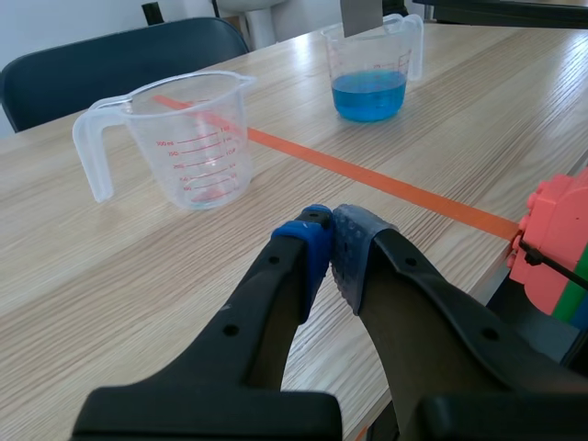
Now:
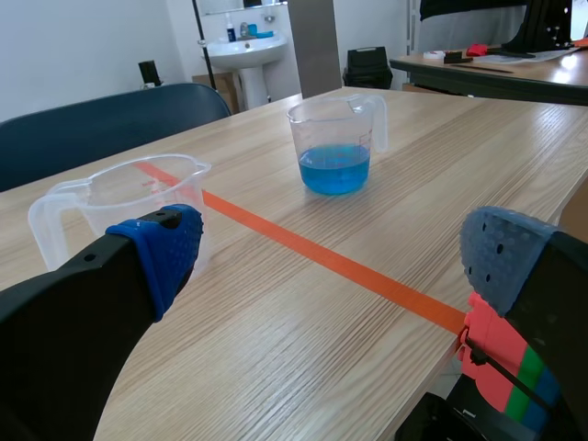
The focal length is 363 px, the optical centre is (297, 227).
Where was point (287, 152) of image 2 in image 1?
[313, 84]
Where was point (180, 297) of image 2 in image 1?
[226, 215]
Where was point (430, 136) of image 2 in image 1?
[463, 65]
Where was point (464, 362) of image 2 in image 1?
[514, 267]
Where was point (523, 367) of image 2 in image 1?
[580, 264]
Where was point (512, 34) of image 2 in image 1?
out of view
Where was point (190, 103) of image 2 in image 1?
[207, 38]
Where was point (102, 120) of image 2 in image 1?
[118, 57]
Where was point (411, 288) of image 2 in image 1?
[458, 201]
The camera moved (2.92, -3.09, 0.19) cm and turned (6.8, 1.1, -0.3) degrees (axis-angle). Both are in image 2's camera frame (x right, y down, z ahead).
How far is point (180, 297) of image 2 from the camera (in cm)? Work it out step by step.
Match in image 1: (226, 215)
Lens distortion: small
With the camera's turn undone = (226, 215) rotated by (-6.8, -1.1, 0.3) degrees = (218, 258)
Shift in y = 258 − 297 = -39 px
Pixels from centre = 258 − 227 = 31 px
Depth = (focal length × move down − pixels from centre × move ahead) / shift = (363 × (-3.09) − 31 × 0.19) / (-39) = (-1121.67 − 5.89) / (-39) = -1127.56 / (-39) = 28.9 cm
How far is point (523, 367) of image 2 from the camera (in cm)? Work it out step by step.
Match in image 1: (580, 264)
Lens distortion: small
With the camera's turn undone = (580, 264) rotated by (-6.8, -1.1, 0.3) degrees = (574, 309)
Shift in y = 309 − 367 = -58 px
Pixels from centre = 309 − 227 = 82 px
Depth = (focal length × move down − pixels from centre × move ahead) / shift = (363 × (-3.09) − 82 × 0.19) / (-58) = (-1121.67 − 15.58) / (-58) = -1137.25 / (-58) = 19.6 cm
